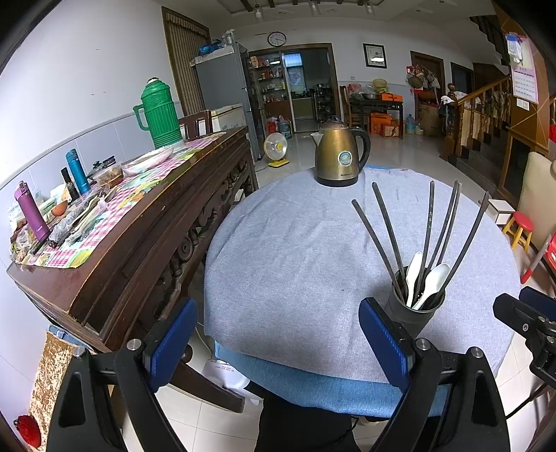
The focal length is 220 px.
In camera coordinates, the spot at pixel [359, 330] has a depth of 30.1 cm.
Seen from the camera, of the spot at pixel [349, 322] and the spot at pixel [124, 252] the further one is the spot at pixel [349, 322].
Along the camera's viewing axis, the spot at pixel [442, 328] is 25.8 cm out.
